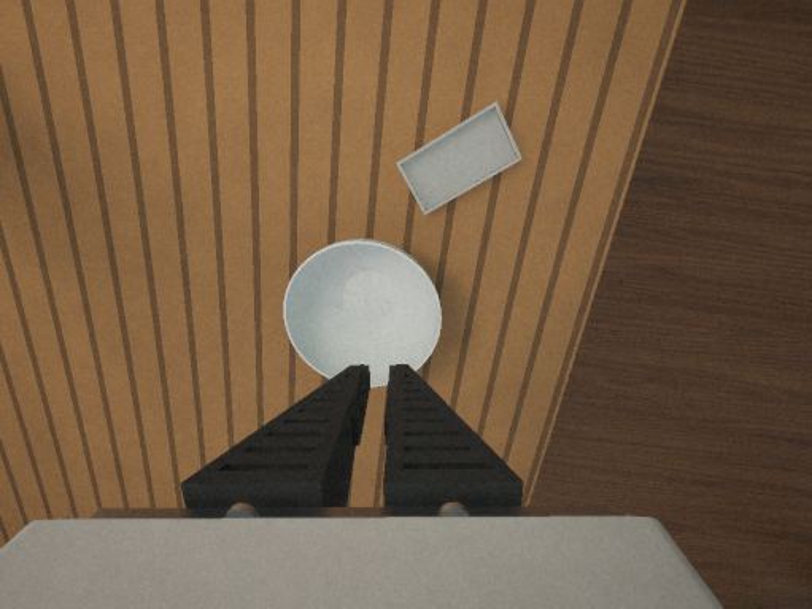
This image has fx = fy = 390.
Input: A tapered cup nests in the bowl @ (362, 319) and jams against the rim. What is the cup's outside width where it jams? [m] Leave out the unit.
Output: 0.141
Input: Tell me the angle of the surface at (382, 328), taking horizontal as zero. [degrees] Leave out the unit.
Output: 31
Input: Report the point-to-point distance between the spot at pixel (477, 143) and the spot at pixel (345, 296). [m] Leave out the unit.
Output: 0.198
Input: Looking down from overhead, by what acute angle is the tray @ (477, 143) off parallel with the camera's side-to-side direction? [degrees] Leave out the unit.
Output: 30
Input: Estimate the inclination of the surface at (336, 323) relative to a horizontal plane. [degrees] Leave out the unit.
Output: 37
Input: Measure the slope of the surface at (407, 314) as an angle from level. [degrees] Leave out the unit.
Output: 35
